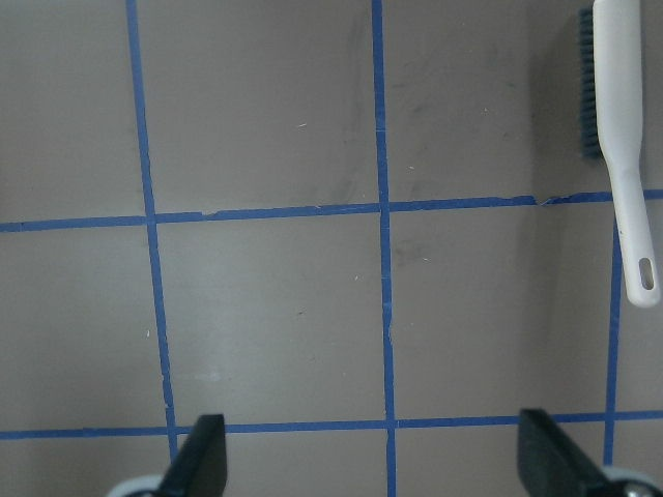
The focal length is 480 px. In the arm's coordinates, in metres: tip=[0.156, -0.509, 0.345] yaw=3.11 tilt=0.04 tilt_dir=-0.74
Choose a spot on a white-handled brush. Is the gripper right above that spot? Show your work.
White-handled brush: pixel (611, 44)
Spot straight below the gripper: (356, 278)
Gap right in the picture: about 0.221 m
Gap up in the picture: about 0.209 m
Picture right, in the arm's axes = (cos(yaw), sin(yaw)) = (cos(3.11), sin(3.11)) = (-1.000, 0.032)
Picture up, in the arm's axes = (-sin(yaw), cos(yaw)) = (-0.032, -1.000)
Move = gap right * picture right + gap up * picture up = 0.221 * (-1.000, 0.032) + 0.209 * (-0.032, -1.000) = (-0.228, -0.202) m
New position = tip + move = (0.156, -0.509) + (-0.228, -0.202) = (-0.072, -0.711) m
Distance to move = sqrt((-0.228)^2 + (-0.202)^2) = 0.305 m
Lined up (within 0.02 m)? 0.305 >= 0.02, so no
